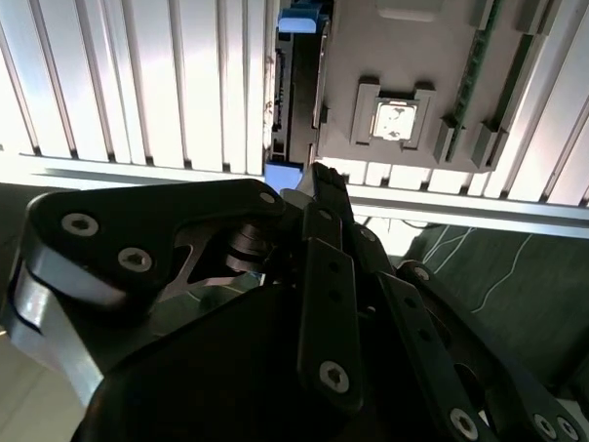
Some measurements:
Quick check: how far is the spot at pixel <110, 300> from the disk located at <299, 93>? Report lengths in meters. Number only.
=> 0.147
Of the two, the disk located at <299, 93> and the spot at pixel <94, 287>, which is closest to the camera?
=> spot at pixel <94, 287>
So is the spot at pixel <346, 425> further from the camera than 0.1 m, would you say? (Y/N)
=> N
